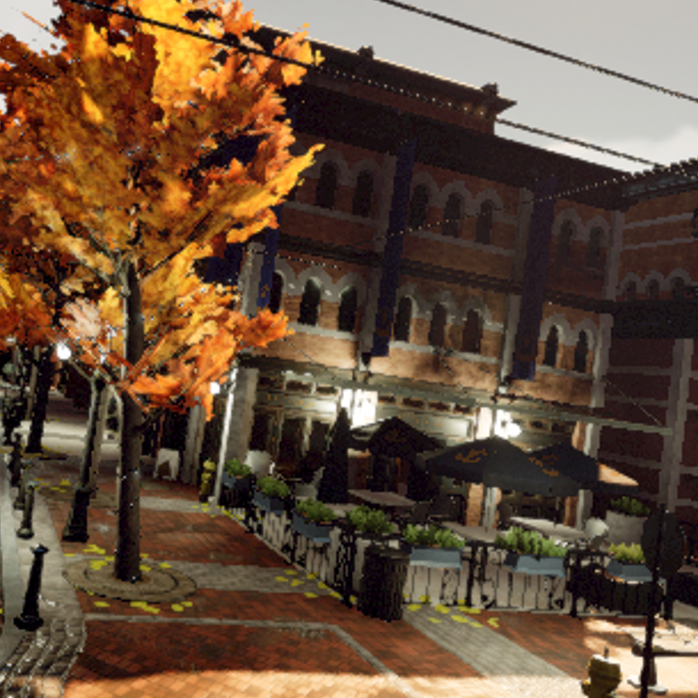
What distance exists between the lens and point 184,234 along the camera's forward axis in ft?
30.3

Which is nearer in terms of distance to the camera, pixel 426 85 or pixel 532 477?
pixel 532 477

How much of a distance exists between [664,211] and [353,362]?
1629cm

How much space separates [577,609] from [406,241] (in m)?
9.04

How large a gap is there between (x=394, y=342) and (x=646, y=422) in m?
8.01

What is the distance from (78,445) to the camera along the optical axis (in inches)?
876

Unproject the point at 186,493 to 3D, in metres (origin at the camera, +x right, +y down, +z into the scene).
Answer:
(-3.98, 3.46, 17.36)

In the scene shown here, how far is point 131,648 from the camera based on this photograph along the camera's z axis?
25.0 feet

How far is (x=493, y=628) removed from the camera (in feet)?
36.5

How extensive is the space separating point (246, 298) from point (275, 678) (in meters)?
10.0

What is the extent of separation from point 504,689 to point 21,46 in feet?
36.0

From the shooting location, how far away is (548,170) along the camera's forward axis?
20335mm

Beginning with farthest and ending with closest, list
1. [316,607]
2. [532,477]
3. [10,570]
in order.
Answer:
1. [532,477]
2. [316,607]
3. [10,570]

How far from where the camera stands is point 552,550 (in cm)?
1204

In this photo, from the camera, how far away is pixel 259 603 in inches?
397

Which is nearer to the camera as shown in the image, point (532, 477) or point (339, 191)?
point (532, 477)

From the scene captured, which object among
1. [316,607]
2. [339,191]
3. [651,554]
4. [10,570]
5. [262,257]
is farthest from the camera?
[339,191]

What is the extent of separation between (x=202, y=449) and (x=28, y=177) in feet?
35.2

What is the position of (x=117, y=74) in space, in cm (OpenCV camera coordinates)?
(-265, -314, 792)

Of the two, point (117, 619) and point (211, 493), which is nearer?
point (117, 619)

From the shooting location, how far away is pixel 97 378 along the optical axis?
1131 centimetres

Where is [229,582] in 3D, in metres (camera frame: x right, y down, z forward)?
(-1.79, 3.40, 10.67)

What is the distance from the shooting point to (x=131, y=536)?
9.73 m
